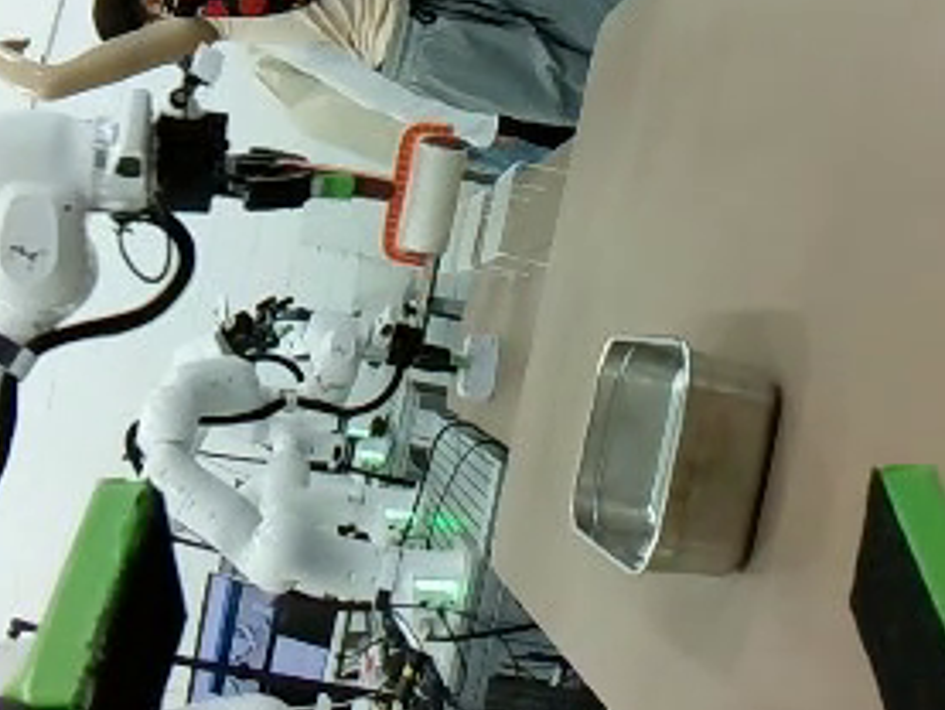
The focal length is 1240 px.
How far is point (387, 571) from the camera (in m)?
2.160
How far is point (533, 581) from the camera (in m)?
1.042
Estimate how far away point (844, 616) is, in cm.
50.7
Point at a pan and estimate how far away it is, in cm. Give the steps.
Position in the image: (673, 452)
Opposite edges: (653, 573), (697, 352)
Size in the image = √((697 − 653)² + (573 − 352)²) = 225 px
Physical size ≈ 11.5 cm
Distance = focal length × physical size / size in the image = 1240 × 11.5 / 225 = 63.4 cm
